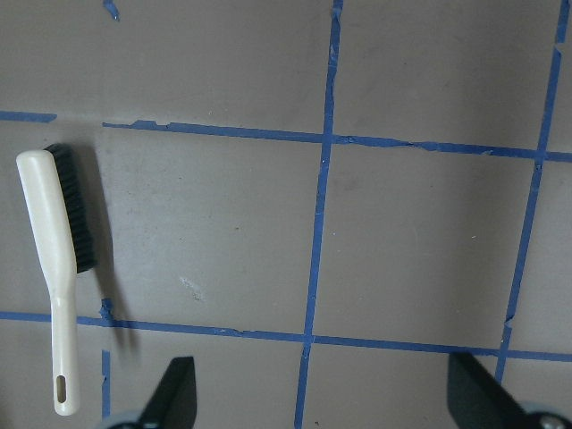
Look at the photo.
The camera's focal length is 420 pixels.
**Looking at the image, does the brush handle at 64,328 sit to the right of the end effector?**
no

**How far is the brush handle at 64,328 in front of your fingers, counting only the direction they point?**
approx. 266 millimeters

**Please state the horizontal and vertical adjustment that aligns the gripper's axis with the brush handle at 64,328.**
left 247 millimeters, then down 92 millimeters

